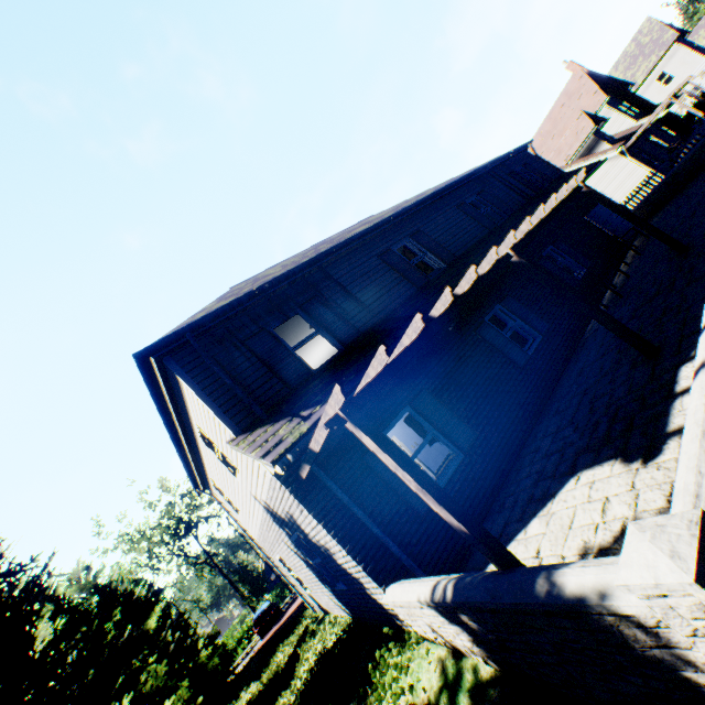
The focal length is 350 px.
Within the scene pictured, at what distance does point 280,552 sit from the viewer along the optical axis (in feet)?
37.0

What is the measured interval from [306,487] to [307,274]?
5433 mm

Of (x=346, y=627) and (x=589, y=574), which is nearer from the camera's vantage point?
(x=589, y=574)

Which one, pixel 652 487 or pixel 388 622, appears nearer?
pixel 652 487

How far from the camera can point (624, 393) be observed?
233 inches

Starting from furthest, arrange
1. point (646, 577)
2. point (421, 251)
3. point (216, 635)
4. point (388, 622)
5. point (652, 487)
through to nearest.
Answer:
1. point (216, 635)
2. point (421, 251)
3. point (388, 622)
4. point (652, 487)
5. point (646, 577)

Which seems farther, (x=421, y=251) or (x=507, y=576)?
(x=421, y=251)

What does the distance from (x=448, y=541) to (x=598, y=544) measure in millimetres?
3110

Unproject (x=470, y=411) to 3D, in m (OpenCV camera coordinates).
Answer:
(2.77, 1.38, 8.24)

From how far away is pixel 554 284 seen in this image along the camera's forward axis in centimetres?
635

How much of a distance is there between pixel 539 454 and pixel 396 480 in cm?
291

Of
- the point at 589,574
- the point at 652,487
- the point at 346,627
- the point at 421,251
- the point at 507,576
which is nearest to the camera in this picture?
the point at 589,574

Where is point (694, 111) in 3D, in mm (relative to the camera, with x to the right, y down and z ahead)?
(18679, -13144, 19250)

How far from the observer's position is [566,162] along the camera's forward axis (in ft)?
81.5

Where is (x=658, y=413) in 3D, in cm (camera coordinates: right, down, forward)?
(408, 82, 470)

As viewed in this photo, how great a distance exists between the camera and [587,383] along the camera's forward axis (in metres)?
7.62

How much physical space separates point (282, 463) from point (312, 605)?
1162 cm

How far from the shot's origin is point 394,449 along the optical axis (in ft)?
12.3

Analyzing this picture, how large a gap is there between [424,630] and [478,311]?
25.7 ft

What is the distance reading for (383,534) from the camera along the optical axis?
20.2 feet

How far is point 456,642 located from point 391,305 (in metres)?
7.08

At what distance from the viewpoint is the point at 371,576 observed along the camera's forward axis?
5863 mm

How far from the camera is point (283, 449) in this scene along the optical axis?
5418mm
